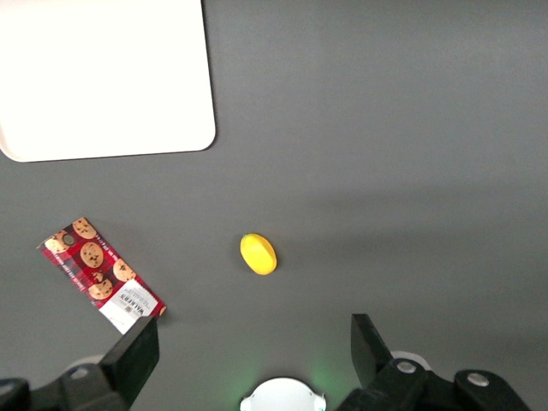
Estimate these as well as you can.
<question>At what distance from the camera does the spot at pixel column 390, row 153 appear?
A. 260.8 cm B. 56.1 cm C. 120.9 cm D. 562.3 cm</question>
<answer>B. 56.1 cm</answer>
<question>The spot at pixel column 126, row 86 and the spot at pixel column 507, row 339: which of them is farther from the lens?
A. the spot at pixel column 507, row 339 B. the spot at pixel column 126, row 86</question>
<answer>A. the spot at pixel column 507, row 339</answer>
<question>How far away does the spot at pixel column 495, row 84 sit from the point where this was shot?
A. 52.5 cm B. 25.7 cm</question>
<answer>A. 52.5 cm</answer>
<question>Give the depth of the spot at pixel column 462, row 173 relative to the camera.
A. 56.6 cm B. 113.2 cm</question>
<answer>A. 56.6 cm</answer>
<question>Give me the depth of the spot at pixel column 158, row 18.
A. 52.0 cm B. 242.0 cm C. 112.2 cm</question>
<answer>A. 52.0 cm</answer>
